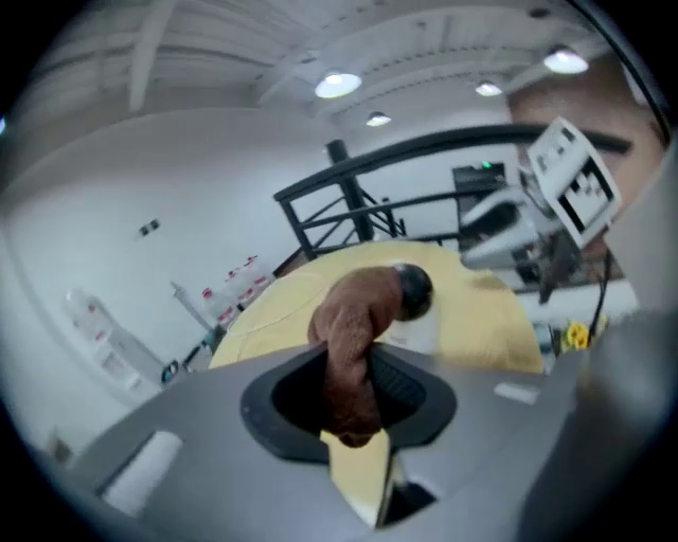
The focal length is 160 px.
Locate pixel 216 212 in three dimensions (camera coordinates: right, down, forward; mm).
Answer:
(-1344, -590, 1459)

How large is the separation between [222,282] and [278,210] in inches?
49.77

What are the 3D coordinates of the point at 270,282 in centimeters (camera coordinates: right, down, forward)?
(-83.5, 20.0, 186.1)

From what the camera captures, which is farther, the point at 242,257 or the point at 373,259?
the point at 242,257

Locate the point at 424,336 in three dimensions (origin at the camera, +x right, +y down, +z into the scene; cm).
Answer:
(11.5, 9.6, 19.2)

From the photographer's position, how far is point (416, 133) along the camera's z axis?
3661mm

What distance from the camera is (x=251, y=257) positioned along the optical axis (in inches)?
69.31

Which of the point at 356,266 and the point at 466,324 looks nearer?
the point at 466,324

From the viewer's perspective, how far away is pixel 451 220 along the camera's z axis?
471.6 cm

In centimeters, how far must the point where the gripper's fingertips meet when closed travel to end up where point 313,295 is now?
25.6

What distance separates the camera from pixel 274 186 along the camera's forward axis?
2142mm

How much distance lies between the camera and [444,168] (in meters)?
3.801

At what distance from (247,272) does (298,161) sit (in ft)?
7.203

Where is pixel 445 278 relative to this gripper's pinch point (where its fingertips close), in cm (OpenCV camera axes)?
(18.6, -2.9, 15.0)

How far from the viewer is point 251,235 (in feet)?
6.025

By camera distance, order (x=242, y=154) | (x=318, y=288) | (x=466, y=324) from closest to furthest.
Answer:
(x=466, y=324) → (x=318, y=288) → (x=242, y=154)

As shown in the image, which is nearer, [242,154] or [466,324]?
[466,324]

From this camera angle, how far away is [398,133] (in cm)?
383.8

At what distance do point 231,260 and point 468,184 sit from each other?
6050mm

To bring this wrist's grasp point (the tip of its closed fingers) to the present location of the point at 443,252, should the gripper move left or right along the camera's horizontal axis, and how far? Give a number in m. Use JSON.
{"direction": "right", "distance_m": 0.226}

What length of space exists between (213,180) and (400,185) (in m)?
4.761

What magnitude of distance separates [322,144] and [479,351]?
438.1cm

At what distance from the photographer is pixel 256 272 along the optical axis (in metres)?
1.745

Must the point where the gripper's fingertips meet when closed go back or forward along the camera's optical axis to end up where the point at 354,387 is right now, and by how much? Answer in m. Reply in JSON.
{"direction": "back", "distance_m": 0.023}

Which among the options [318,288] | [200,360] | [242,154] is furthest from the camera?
[242,154]

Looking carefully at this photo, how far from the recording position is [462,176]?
3.731 m

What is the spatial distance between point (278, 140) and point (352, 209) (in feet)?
6.464
